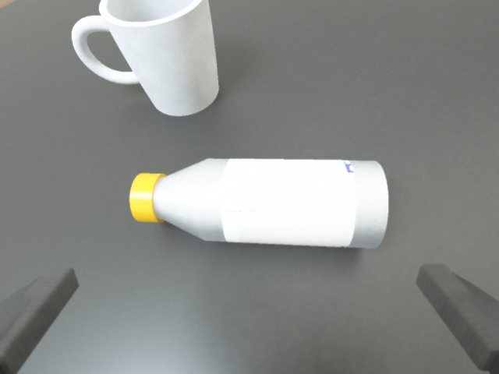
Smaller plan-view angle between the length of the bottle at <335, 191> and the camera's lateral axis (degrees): 4
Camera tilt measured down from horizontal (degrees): 59
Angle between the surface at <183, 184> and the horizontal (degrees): 24
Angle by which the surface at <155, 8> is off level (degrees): 87
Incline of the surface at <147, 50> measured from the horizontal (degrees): 87
